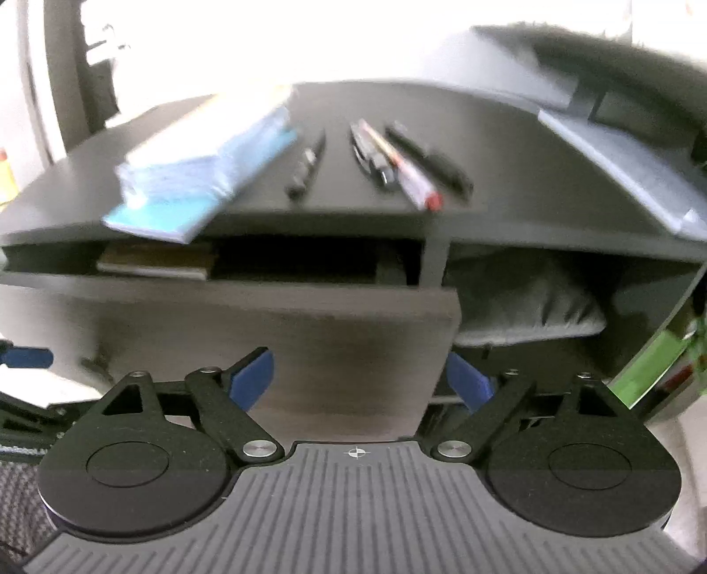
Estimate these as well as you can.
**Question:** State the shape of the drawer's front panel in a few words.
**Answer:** a wide rectangle

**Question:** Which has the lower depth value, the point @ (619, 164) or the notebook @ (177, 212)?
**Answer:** the notebook

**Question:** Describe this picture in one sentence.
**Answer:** A two-fingered gripper faces a dark desk with pens and a stack of paper items on top, a drawer pulled open, and a grey cushion-like item on the shelf beside it.

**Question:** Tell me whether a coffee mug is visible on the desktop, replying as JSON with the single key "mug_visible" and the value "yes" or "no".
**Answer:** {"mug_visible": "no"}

